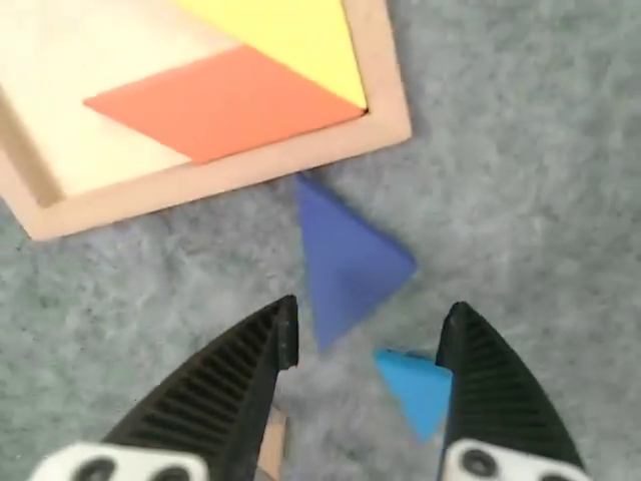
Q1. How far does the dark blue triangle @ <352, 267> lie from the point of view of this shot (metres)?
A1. 0.154 m.

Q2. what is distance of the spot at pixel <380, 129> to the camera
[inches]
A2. 5.0 in.

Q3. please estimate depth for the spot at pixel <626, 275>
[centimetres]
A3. 15.4 cm.

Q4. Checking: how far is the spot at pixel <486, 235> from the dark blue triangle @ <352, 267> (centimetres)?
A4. 4.5 cm.

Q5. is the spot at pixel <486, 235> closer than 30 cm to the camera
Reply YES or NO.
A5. YES.

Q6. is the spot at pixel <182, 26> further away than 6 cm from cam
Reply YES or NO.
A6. YES.

